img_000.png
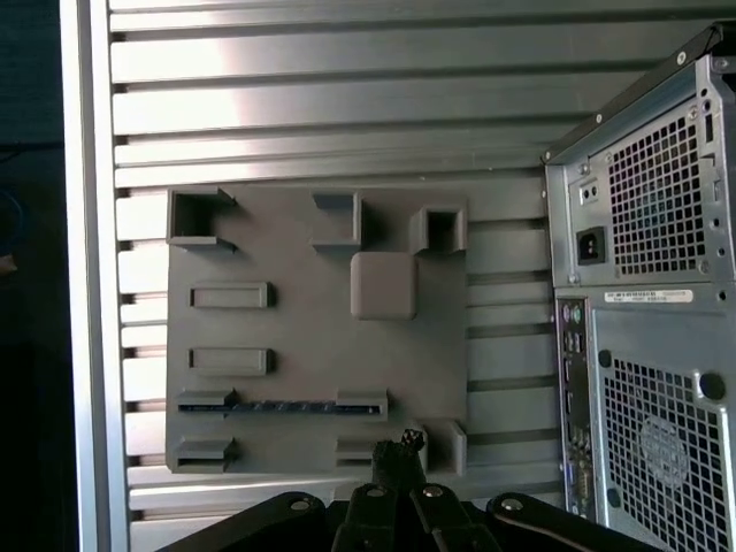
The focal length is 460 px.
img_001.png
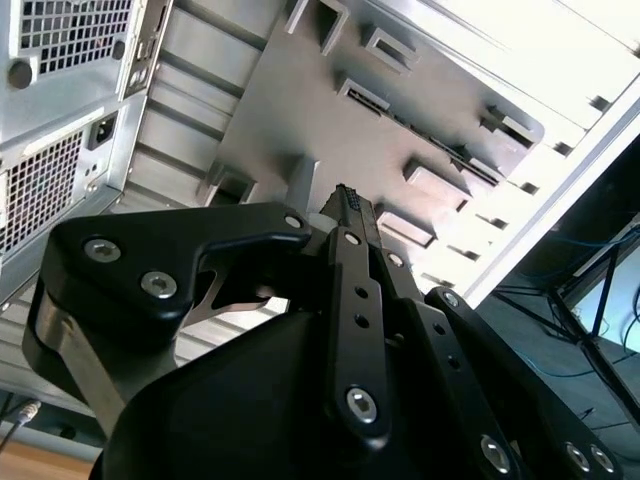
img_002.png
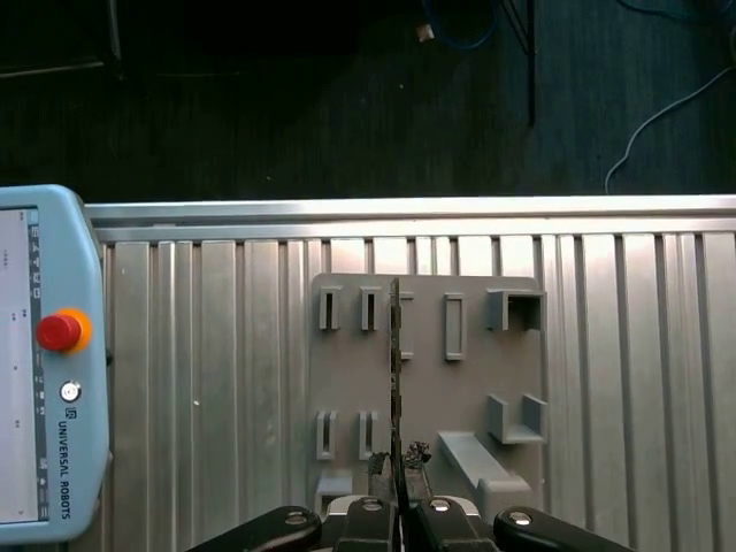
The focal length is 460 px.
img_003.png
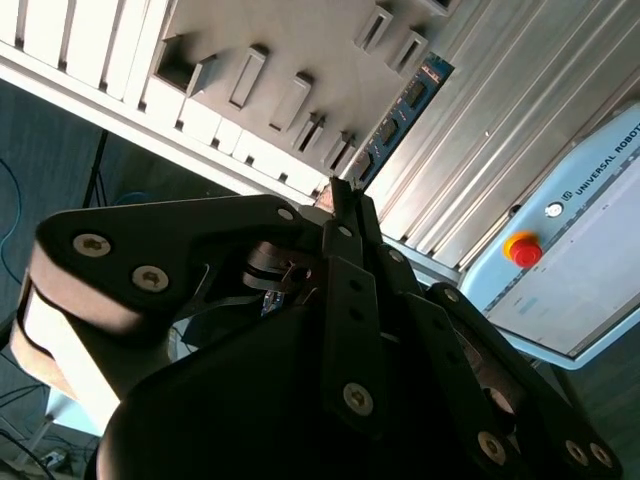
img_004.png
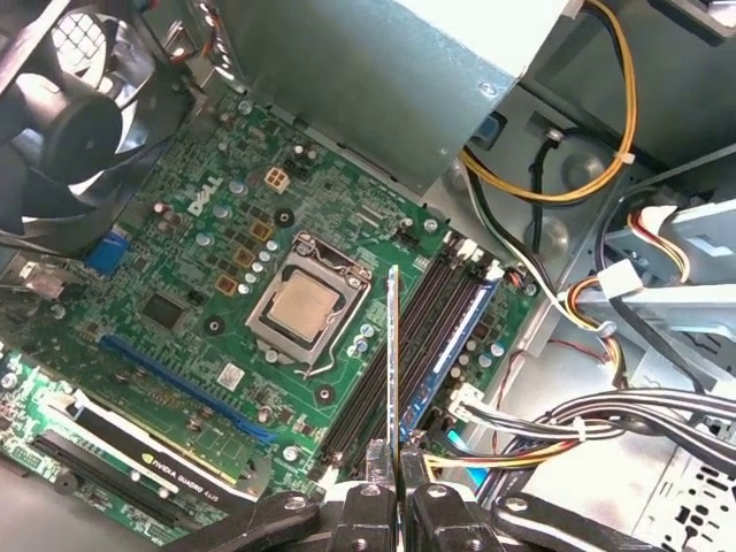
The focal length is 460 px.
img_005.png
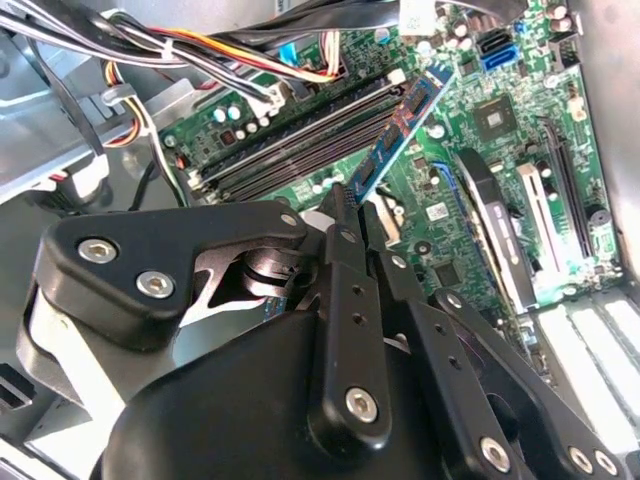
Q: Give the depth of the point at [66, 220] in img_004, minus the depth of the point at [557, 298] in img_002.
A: -229 mm
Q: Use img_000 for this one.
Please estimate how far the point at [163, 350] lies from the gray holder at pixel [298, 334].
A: 102 mm
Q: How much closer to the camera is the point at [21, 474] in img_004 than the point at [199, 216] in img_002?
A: 167 mm
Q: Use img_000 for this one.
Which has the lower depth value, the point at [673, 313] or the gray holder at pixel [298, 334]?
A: the point at [673, 313]
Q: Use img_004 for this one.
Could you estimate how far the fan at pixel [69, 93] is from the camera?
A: 155 mm
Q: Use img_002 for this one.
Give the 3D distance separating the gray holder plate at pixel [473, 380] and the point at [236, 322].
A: 220 mm
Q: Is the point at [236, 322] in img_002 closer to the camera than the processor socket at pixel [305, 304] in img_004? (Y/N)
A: N
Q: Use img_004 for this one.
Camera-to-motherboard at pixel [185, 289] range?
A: 266 mm
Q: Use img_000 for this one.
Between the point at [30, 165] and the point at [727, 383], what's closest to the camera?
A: the point at [727, 383]
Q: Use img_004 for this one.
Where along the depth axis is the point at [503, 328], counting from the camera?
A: 280 mm
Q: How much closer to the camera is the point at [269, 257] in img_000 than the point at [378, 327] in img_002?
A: 61 mm
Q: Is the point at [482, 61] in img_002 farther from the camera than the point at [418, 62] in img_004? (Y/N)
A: Y
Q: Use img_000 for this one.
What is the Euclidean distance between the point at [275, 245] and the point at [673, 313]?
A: 245 mm
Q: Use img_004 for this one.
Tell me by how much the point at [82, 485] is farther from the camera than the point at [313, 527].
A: 160 mm
